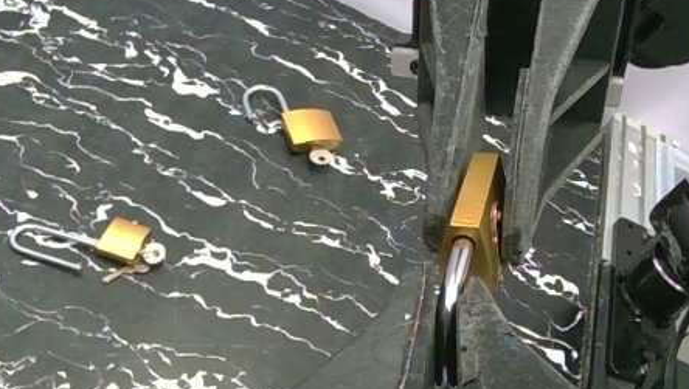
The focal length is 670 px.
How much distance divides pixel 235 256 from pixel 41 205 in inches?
5.43

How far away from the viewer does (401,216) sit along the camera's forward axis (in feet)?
1.980

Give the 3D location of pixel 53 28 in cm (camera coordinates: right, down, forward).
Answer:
(-25.1, -14.5, 63.6)

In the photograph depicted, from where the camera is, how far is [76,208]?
1.713ft

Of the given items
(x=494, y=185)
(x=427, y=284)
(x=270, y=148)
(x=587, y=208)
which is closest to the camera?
(x=427, y=284)

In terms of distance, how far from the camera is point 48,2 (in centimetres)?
65.7

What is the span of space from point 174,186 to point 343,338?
18.1cm

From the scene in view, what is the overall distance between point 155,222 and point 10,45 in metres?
0.213

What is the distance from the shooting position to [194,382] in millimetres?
459

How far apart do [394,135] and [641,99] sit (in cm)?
34.5

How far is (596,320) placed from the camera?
58.5 centimetres

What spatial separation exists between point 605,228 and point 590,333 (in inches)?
5.60

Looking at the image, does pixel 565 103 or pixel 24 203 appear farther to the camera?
pixel 24 203

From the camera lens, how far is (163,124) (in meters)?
0.598

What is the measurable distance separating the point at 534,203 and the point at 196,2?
2.046 feet

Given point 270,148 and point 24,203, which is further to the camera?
point 270,148

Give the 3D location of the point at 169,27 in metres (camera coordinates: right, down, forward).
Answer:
(-0.164, -0.161, 0.682)

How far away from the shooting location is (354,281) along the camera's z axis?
54.5 cm

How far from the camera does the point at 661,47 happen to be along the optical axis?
0.943 feet

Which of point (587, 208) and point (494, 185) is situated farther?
point (587, 208)

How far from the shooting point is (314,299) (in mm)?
523

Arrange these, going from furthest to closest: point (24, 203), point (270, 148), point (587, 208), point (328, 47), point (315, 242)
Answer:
point (328, 47), point (587, 208), point (270, 148), point (315, 242), point (24, 203)

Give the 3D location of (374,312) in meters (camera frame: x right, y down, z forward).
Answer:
(0.025, 0.093, 0.531)
